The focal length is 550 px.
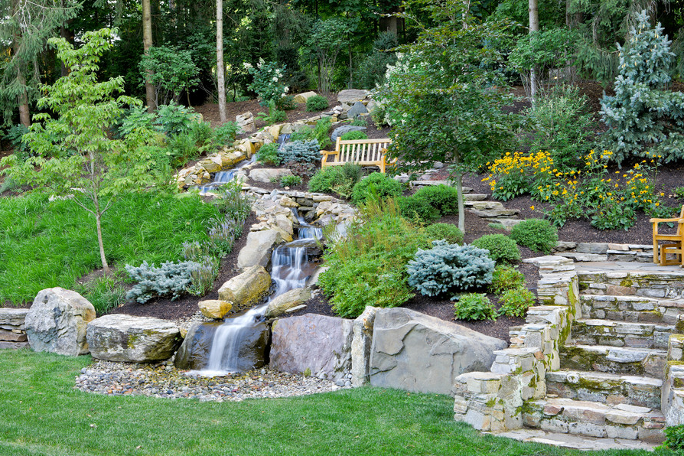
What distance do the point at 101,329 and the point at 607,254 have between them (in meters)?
7.07

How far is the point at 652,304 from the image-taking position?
594 centimetres

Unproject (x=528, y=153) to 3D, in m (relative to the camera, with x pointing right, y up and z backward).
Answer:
(3.77, 1.51, -11.27)

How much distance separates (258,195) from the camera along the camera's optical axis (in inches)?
426

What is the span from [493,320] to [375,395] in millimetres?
1583

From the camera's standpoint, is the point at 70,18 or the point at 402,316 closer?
the point at 402,316

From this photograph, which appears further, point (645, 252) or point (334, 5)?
point (334, 5)

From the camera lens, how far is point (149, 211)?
9946 mm

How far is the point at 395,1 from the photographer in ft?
64.0

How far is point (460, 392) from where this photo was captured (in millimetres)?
4617

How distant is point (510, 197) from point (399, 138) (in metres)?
3.12

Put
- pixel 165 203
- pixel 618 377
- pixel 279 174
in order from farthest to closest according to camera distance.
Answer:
pixel 279 174, pixel 165 203, pixel 618 377

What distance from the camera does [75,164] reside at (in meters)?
7.96

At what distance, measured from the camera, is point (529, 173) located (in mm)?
10385

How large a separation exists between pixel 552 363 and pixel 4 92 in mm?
15531

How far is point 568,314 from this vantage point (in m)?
5.82

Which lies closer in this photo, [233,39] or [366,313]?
[366,313]

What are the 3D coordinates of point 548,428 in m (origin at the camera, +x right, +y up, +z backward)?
(1.70, -1.65, -4.61)

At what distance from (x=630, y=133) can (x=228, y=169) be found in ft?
27.1

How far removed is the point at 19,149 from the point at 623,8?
1597 cm

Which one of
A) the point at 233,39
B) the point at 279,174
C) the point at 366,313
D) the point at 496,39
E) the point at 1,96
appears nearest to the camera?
the point at 366,313

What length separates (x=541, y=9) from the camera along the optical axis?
18.1 m

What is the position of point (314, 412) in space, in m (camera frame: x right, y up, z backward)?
(-0.24, -1.61, -4.86)
